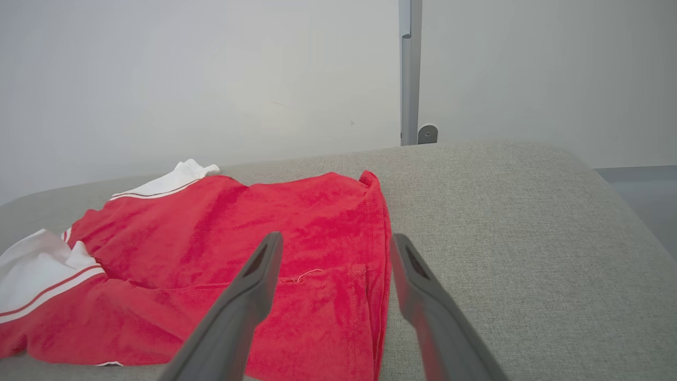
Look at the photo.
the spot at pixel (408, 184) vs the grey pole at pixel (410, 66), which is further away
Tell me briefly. My answer is the grey pole at pixel (410, 66).
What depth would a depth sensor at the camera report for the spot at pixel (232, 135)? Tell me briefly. 24.6in.
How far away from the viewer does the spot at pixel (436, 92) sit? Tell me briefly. Looks like 24.5in.
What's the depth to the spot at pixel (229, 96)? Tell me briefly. Around 22.2in.
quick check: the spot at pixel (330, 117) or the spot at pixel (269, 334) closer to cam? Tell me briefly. the spot at pixel (269, 334)
